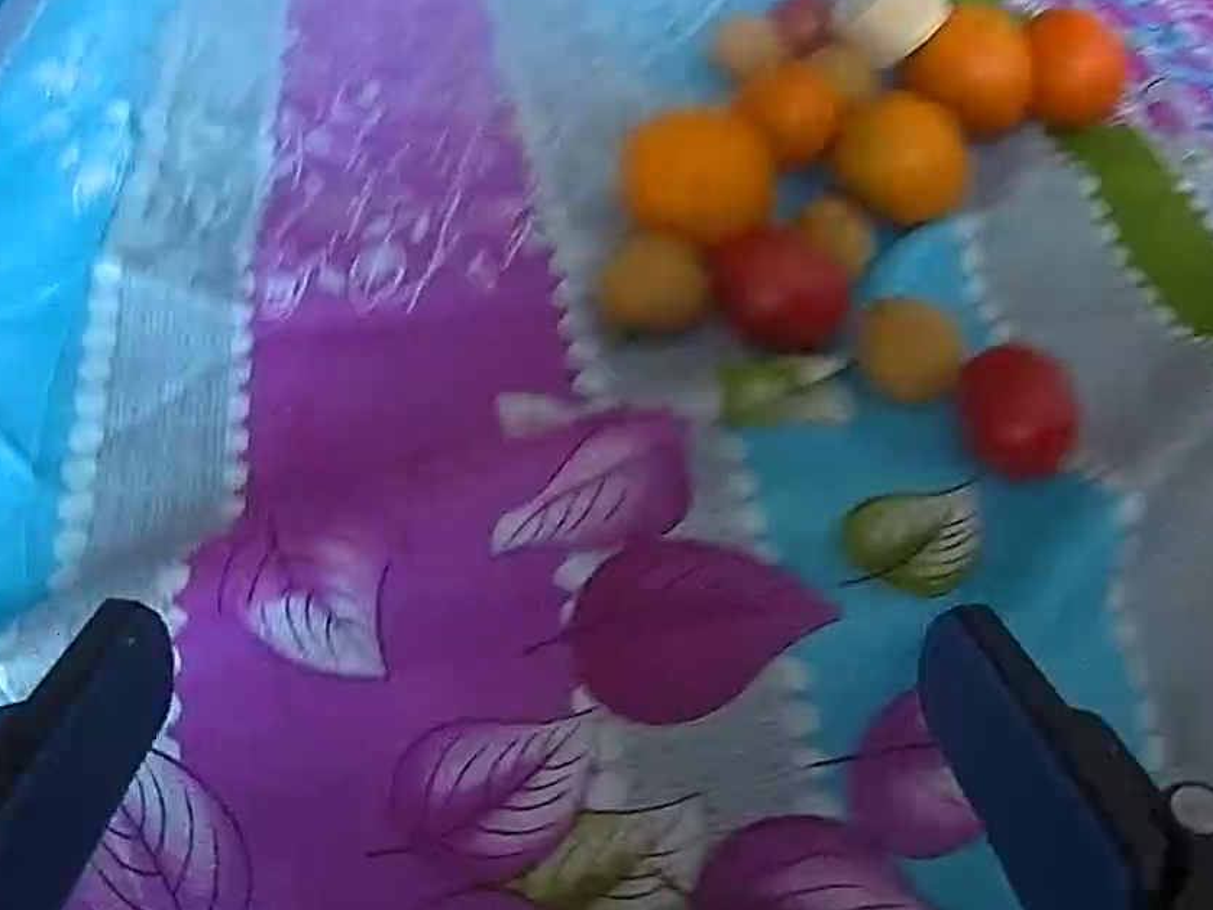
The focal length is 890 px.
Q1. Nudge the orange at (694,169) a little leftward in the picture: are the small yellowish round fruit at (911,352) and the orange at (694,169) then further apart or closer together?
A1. Further apart

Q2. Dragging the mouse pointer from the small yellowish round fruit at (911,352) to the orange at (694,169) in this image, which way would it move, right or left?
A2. Left

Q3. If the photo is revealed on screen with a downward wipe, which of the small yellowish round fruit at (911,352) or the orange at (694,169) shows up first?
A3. The orange

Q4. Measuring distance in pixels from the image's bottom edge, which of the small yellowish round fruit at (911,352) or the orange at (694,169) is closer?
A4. The small yellowish round fruit

